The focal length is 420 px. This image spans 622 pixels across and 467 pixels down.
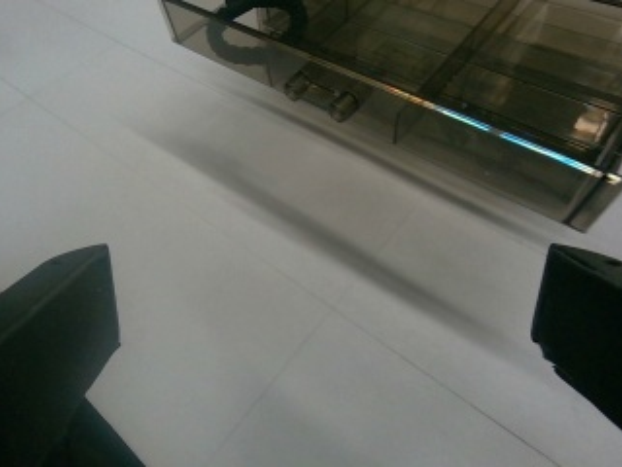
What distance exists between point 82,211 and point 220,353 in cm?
13.5

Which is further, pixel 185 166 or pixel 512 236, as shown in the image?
pixel 185 166

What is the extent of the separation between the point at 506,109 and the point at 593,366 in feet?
0.609

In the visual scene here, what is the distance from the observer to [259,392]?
0.196 meters

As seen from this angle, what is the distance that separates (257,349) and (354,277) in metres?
0.064

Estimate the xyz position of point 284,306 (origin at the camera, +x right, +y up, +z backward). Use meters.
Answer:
(-0.014, -0.038, -0.220)

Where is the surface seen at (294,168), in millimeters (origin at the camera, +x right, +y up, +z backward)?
(-11, 42, -273)

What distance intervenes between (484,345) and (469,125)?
4.24 inches

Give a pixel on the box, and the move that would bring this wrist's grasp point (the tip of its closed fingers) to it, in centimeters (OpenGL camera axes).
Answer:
(475, 88), offset (8.8, 8.6, -12.5)

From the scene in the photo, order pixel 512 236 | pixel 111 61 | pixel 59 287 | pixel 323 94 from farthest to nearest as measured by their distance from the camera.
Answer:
pixel 111 61 → pixel 512 236 → pixel 323 94 → pixel 59 287

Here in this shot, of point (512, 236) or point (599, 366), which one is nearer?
point (599, 366)

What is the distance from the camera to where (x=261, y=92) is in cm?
31.7

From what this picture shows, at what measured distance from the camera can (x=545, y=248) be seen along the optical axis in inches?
9.22

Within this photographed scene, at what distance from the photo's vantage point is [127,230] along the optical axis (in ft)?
0.821

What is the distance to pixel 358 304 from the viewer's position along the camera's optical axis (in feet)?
0.720

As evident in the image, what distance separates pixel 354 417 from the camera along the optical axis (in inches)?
7.45

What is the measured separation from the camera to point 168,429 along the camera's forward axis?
0.188 meters

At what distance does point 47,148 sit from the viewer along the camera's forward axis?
293 mm
